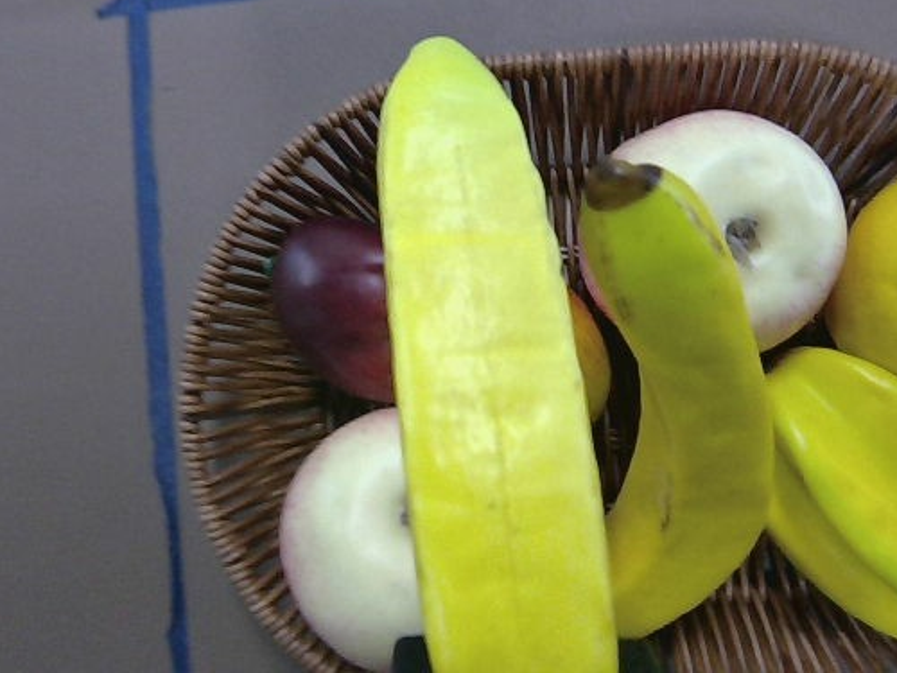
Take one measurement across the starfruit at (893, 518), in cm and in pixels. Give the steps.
Actual size ≈ 7.9 cm
Edge pixels: (893, 375), (893, 638)
Size in pixels = 638 − 375 = 263 px
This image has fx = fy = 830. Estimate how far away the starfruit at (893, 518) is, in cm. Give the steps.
Distance = focal length × actual size ÷ size in pixels = 830 × 7.9 ÷ 263 = 24.9 cm
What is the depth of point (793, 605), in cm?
28.3
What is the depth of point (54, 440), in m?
0.337
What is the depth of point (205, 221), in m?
0.337
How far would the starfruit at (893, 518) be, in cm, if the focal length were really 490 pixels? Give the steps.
Distance = focal length × actual size ÷ size in pixels = 490 × 7.9 ÷ 263 = 14.7 cm
